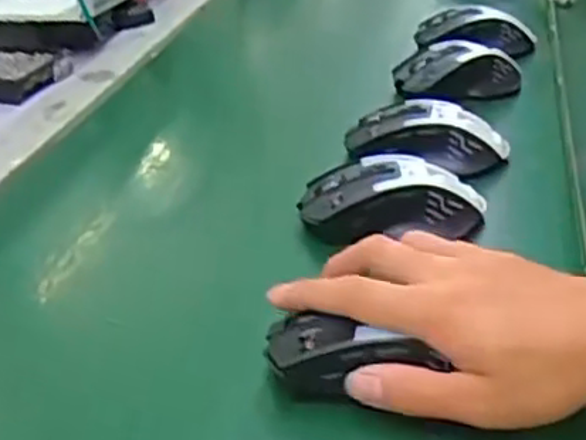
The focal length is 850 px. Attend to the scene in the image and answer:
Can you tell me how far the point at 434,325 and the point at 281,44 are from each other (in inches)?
35.47

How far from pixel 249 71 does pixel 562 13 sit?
45.6 cm

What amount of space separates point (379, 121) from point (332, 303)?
251mm

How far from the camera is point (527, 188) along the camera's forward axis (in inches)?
25.09

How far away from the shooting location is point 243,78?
3.886 ft

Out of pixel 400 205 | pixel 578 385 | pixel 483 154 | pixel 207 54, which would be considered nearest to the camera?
pixel 578 385

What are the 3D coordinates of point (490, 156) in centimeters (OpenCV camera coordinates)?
(14.0, -4.5, 60.4)

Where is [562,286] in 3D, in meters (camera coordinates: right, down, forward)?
(0.119, 0.029, 0.376)

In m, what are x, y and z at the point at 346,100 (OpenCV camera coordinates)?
(0.080, -0.179, 1.260)

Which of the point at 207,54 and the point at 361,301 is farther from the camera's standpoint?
the point at 207,54

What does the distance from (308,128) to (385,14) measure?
20.1 centimetres

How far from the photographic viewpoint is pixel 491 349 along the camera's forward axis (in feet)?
1.182

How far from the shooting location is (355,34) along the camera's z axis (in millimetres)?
1254

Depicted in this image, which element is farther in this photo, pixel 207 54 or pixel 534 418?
pixel 207 54

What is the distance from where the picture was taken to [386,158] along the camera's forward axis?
550 mm

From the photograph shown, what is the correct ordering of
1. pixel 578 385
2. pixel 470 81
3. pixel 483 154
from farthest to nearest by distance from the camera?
pixel 470 81 > pixel 483 154 > pixel 578 385

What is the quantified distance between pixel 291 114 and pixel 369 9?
0.646 feet

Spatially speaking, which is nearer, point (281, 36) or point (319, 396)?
point (319, 396)

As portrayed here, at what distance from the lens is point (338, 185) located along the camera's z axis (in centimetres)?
54.1

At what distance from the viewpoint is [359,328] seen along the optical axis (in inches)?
15.43

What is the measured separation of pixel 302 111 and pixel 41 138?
1.929 ft

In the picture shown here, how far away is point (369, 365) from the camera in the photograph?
38.6cm

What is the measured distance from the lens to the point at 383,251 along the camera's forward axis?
0.421 metres
